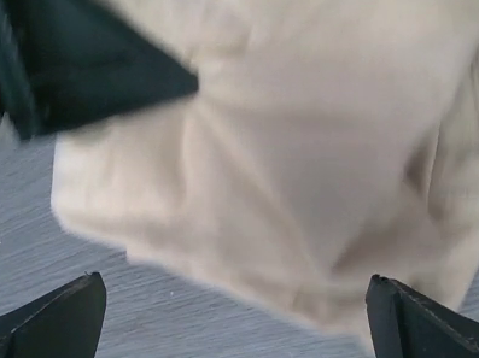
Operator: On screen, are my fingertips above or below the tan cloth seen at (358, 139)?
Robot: below
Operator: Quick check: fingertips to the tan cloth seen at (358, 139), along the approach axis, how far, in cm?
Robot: 8.2
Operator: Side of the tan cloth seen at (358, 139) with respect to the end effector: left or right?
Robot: right
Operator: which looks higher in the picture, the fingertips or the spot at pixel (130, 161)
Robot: the spot at pixel (130, 161)
